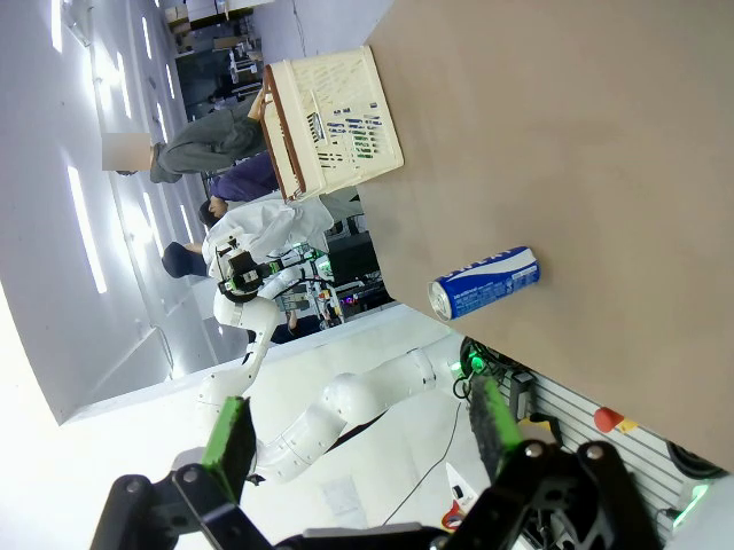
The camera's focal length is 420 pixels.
Camera distance of the point at x=46, y=492? Report lengths in feet.
Answer:
3.9 feet.
Give the depth of the point at x=141, y=88 relative to the camera. Report lengths in feet.
Answer:
15.4 feet.
How far is the point at x=184, y=119 located from the point at x=46, y=492? Report lengths in feet.
Answer:
20.4 feet.
